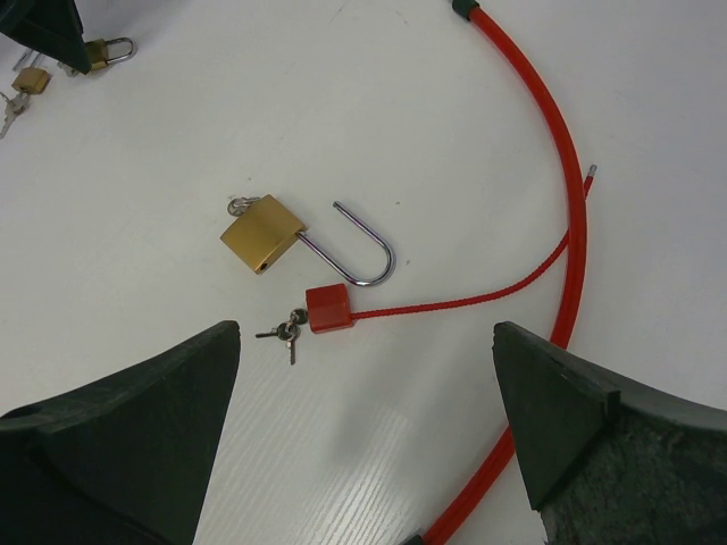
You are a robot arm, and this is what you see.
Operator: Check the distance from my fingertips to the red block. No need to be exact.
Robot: 7 inches
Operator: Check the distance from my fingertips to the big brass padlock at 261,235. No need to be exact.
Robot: 9 inches
